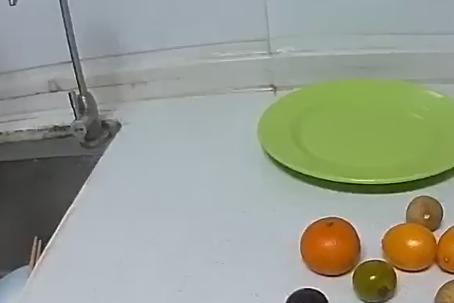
Mirror this picture across its horizontal midline: is the green plate near (342, 132) now right or left of centre? Format: JSON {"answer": "right"}
In standard image coordinates, is the x value of the large orange near (330, 243) less than half the image width? Format: JSON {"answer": "no"}
